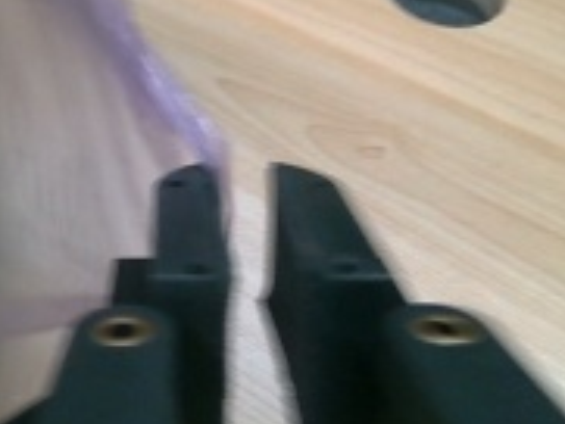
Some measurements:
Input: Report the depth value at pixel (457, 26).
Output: ~28.4 cm
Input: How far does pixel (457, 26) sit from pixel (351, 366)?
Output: ~23.5 cm
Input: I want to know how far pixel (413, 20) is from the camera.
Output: ~27.9 cm
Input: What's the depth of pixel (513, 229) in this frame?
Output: ~22.8 cm
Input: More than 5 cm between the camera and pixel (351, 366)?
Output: Yes
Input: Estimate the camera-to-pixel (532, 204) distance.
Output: ~23.4 cm
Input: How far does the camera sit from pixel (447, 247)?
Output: ~22.1 cm
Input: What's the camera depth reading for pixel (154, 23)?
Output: ~26.5 cm
